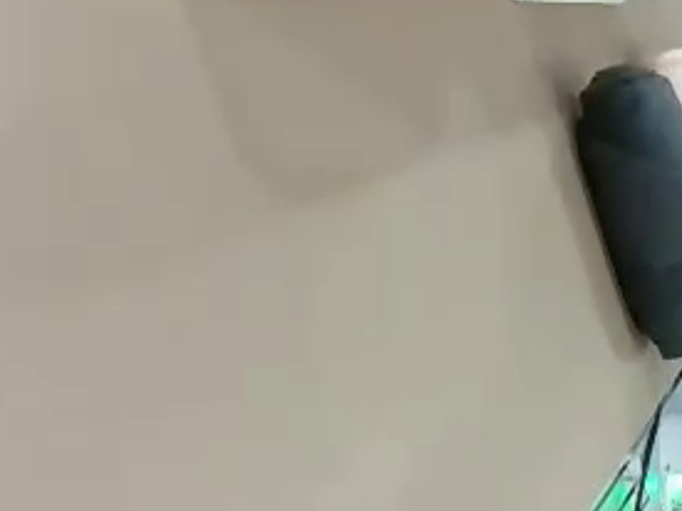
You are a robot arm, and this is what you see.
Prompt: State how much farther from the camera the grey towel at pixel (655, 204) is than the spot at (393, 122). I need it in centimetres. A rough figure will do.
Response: 15 cm

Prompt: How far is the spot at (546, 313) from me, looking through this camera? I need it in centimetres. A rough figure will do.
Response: 52 cm

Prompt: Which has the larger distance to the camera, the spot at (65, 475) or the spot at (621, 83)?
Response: the spot at (621, 83)

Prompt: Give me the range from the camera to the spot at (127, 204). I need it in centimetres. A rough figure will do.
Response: 29 cm

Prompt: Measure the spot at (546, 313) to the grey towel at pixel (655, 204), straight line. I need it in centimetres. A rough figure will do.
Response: 14 cm

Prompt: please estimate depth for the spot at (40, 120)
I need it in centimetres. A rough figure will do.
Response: 27 cm

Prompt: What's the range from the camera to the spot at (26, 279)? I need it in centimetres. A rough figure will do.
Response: 26 cm

